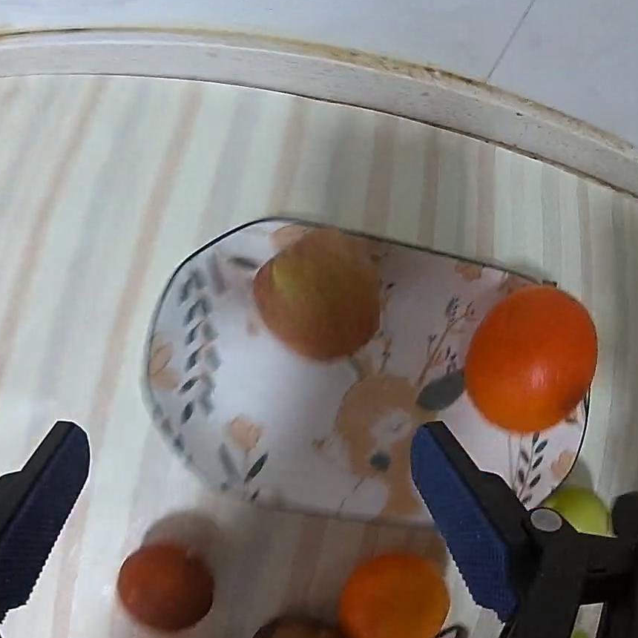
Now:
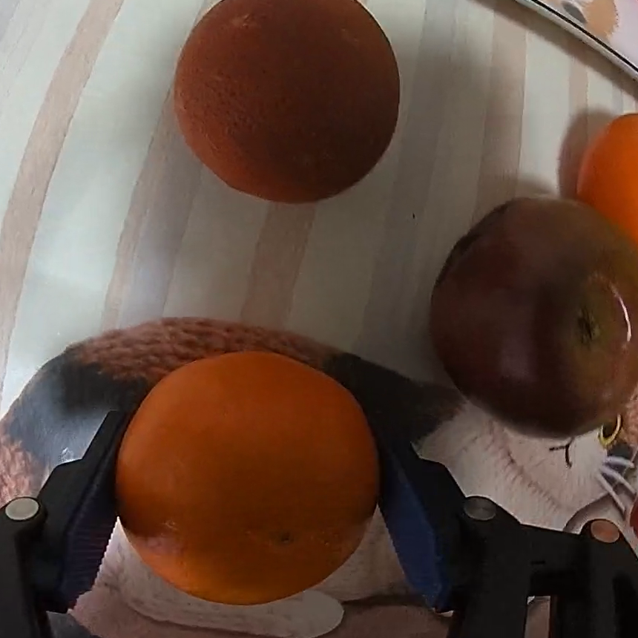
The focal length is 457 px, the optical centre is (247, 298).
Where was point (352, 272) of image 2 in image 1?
[214, 632]
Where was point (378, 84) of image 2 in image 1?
[193, 607]
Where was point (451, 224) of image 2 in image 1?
[266, 611]
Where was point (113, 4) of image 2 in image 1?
[87, 498]
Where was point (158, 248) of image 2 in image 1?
[128, 618]
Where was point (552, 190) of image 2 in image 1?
[338, 585]
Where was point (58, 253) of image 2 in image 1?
[85, 614]
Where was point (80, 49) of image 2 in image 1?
[76, 524]
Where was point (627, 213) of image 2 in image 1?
[348, 628]
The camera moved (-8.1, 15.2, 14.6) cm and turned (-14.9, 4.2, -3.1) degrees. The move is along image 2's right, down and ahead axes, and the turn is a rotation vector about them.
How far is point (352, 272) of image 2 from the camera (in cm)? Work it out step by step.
Same point in image 1: (214, 632)
Lens distortion: too large to triangulate
Depth ≈ 13.3 cm
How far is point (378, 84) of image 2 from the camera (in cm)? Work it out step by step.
Same point in image 1: (193, 607)
Lens distortion: too large to triangulate
Depth ≈ 8.8 cm
